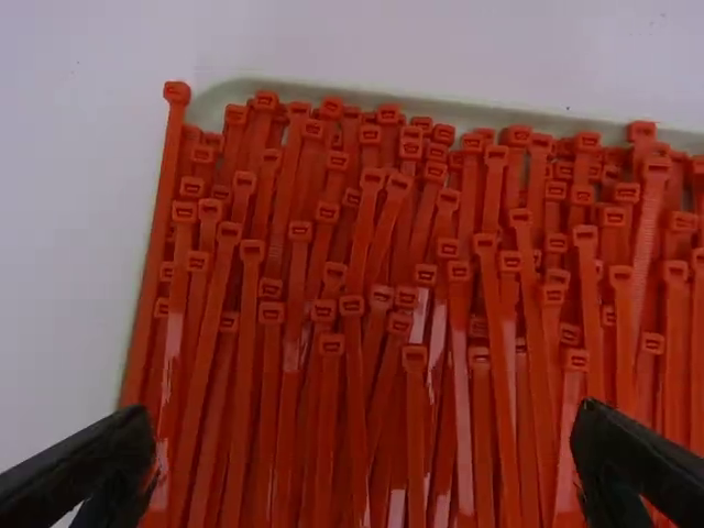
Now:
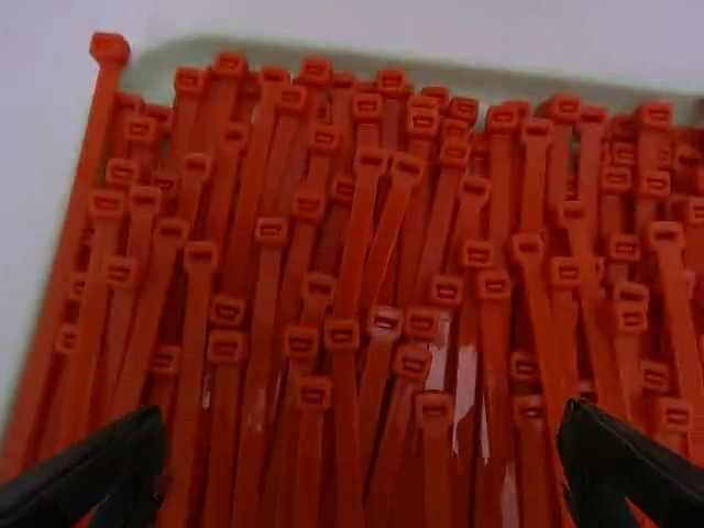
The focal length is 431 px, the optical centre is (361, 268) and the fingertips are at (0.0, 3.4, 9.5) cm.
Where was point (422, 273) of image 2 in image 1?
[409, 259]
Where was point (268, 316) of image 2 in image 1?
[299, 291]
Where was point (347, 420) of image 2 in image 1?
[354, 364]
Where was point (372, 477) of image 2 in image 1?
[372, 400]
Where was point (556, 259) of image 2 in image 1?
[503, 252]
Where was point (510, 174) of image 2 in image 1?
[476, 186]
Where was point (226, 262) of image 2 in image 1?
[268, 252]
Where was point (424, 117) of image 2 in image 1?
[411, 145]
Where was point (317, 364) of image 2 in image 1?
[334, 324]
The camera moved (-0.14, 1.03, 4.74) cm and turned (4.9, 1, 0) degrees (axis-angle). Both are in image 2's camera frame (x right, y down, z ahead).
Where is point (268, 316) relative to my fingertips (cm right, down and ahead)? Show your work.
In image 1: (299, 291)
Lens distortion: small
Corrected for the turn = (299, 291) rotated by (-4.9, -1, 0) degrees = (291, 328)
Disparity in x = 291 - 268 = 23 px
Pixels from centre = 291 - 361 = -70 px
Depth = (focal length · move right - pixels from centre · move ahead) / disparity = (431 · (-0.14) - (-70) · 4.74) / 23 = (-60.34 - (-331.8)) / 23 = 271.46 / 23 = 11.8 cm
Right of the camera = (x - centre x) · depth / focal length = (268 - 361) · 11.8 / 431 = -2.5 cm
Down from the camera = (y - centre y) · depth / focal length = (316 - 268) · 11.8 / 431 = 1.3 cm
From the fingertips = (right, down, depth) - fingertips = (-2.5, 1.3, 11.8) - (0.0, 3.4, 9.5) = (-2.5, -2.1, 2.3) cm
Would closing now pinch that exact spot? no
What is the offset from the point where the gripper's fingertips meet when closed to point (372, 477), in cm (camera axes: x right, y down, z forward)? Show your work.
In image 1: (372, 400)
Lens distortion: small
Corrected for the turn = (372, 400) rotated by (-4.9, -1, 0) degrees = (365, 441)
Disparity in y = 441 - 477 = -36 px
Pixels from centre = 441 - 268 = 173 px
Depth = (focal length · move down - pixels from centre · move ahead) / disparity = (431 · 1.03 - 173 · 4.74) / (-36) = (443.93 - 820.02) / (-36) = -376.09 / (-36) = 10.4 cm
Right of the camera = (x - centre x) · depth / focal length = (372 - 361) · 10.4 / 431 = 0.3 cm
Down from the camera = (y - centre y) · depth / focal length = (477 - 268) · 10.4 / 431 = 5.0 cm
From the fingertips = (right, down, depth) - fingertips = (0.3, 5.0, 10.4) - (0.0, 3.4, 9.5) = (0.3, 1.6, 0.9) cm
Would closing now pinch that exact spot? no
